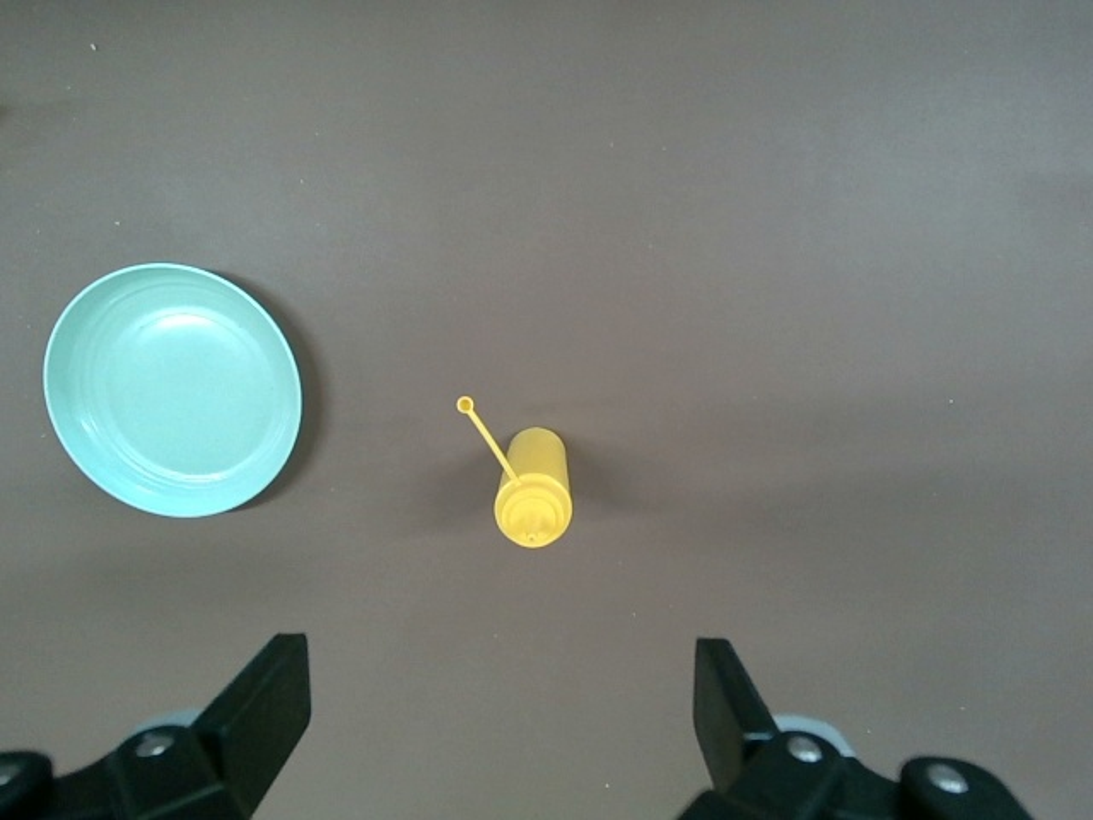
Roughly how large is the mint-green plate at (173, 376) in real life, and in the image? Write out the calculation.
Real size ≈ 19.7 cm
Opposite edges: (78, 295), (266, 483)
Size in the image = √((266 − 78)² + (483 − 295)²) = 266 px
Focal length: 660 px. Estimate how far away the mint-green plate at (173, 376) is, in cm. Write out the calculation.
Distance = focal length × real size ÷ size in the image = 660 × 19.7 ÷ 266 = 48.9 cm
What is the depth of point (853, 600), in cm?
57.0
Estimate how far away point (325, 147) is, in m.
0.499
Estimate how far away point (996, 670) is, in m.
0.583
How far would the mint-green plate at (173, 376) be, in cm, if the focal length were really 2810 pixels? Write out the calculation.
Distance = focal length × real size ÷ size in the image = 2810 × 19.7 ÷ 266 = 208.1 cm
